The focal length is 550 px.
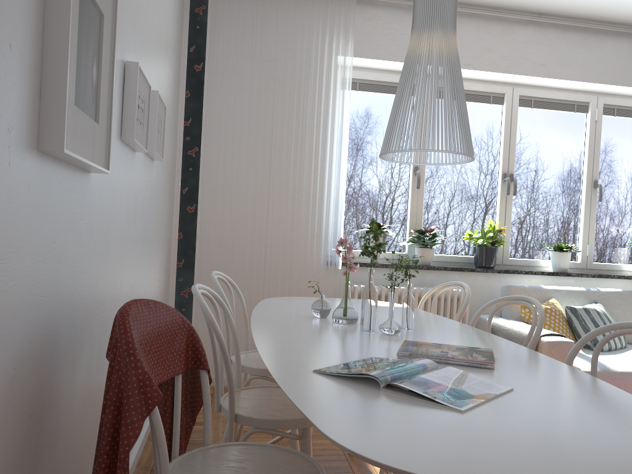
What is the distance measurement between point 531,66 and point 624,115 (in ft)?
3.52

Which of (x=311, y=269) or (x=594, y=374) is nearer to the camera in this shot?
(x=594, y=374)

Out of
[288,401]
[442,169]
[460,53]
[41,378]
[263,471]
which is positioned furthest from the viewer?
[442,169]

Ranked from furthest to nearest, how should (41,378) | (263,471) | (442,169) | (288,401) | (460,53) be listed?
(442,169) → (460,53) → (288,401) → (263,471) → (41,378)

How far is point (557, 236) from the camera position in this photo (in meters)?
4.60

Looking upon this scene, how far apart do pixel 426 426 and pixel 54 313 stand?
0.87 meters

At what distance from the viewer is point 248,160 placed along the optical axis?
3.88 meters

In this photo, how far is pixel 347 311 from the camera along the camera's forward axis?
2.15 metres

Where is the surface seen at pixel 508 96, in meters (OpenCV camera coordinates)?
(1.57, -1.22, 4.46)

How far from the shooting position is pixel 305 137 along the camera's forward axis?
3.94 m

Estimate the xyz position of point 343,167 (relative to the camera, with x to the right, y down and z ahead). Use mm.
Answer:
(199, -572, 3962)

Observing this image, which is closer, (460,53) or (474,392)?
(474,392)

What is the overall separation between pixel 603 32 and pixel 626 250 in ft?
5.94

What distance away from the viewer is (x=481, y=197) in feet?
14.7

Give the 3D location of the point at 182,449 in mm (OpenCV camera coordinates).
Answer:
(-377, 576, 1553)

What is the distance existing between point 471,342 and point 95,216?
1.30 m

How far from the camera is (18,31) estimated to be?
0.98m

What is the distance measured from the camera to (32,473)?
1.18m

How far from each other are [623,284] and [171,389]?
4.09m

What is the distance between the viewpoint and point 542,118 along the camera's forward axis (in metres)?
4.56

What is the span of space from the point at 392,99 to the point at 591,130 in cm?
172

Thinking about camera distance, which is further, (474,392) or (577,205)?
(577,205)

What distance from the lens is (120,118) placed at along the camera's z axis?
6.18 feet
